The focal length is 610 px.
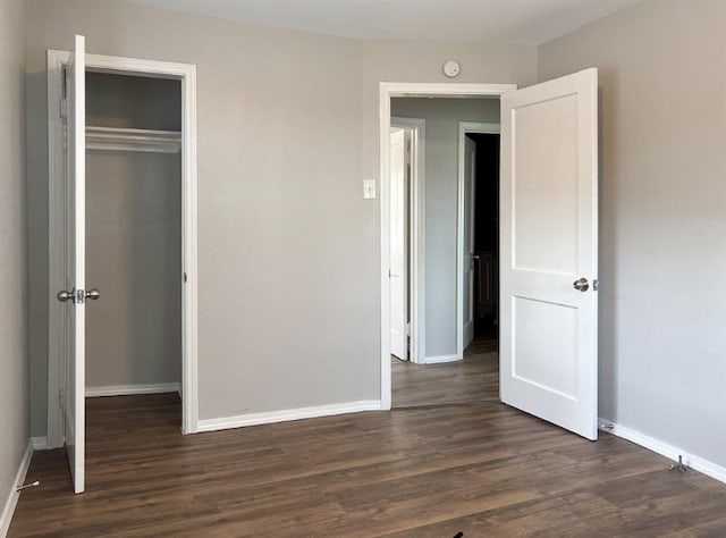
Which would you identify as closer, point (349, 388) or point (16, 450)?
point (16, 450)

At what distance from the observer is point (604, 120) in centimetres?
349

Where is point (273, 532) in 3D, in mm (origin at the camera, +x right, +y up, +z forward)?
(-344, -1018, 2344)

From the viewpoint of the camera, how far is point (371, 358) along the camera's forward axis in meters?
3.94

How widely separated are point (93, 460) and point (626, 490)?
257cm

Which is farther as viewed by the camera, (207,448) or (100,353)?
(100,353)

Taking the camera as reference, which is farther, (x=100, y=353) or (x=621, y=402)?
(x=100, y=353)

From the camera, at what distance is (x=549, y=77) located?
3.92m

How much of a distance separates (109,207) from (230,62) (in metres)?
1.51

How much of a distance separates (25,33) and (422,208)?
3.17m

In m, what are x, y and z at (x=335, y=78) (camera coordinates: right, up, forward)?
(-0.17, 1.18, 3.77)

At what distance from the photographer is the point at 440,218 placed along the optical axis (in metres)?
5.31

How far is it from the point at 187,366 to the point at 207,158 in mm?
1202

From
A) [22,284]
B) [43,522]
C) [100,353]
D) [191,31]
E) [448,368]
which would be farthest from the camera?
[448,368]

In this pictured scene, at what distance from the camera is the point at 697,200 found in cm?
295

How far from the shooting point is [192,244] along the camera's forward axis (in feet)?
11.4

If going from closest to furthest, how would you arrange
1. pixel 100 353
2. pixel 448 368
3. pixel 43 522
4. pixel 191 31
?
pixel 43 522, pixel 191 31, pixel 100 353, pixel 448 368

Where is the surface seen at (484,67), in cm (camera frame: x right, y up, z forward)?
(80, 132, 397)

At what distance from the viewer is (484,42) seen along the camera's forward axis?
392 centimetres

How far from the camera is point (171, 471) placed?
116 inches

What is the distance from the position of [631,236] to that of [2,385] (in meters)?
3.10

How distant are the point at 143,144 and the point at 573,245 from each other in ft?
9.78

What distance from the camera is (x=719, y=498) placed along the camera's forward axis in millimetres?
2645
